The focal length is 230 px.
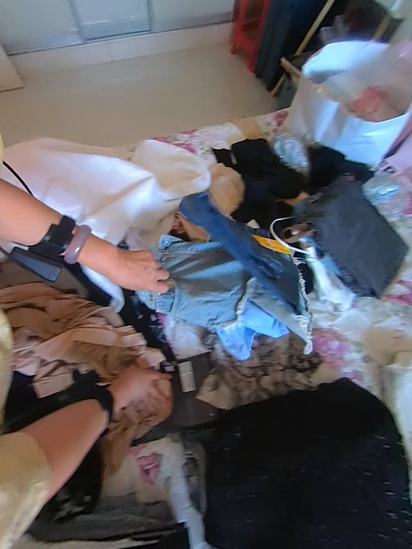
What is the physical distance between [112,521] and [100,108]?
2.31 metres

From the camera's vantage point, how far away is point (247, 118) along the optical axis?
2.947 ft

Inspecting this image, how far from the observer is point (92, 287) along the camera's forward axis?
611 mm

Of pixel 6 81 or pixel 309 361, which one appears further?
pixel 6 81

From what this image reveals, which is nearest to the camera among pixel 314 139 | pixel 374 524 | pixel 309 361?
pixel 374 524

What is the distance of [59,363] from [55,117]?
6.716ft

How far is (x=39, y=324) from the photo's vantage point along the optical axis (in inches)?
20.28

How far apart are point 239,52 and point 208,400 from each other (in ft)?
7.46

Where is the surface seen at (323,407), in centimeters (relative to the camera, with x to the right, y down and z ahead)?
(24.9, 28.4, 52.3)

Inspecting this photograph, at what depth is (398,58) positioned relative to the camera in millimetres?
681

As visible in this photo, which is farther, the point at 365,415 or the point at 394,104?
the point at 394,104

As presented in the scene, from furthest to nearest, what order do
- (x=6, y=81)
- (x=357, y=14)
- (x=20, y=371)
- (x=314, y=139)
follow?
(x=6, y=81), (x=357, y=14), (x=314, y=139), (x=20, y=371)

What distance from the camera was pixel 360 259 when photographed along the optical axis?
2.136 ft

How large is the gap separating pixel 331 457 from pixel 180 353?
0.37m

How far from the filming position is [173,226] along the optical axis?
26.35 inches

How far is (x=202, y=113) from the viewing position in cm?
174.6

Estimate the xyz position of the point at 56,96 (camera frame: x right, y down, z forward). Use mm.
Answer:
(-1152, -1364, 1566)

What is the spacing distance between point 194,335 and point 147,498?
1.182 feet

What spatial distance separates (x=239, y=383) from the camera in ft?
1.99

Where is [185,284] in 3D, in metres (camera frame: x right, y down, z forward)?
(-0.049, 0.019, 0.497)

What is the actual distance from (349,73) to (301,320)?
0.85 metres

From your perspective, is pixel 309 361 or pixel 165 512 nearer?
pixel 165 512

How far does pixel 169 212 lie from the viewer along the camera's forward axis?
710 millimetres
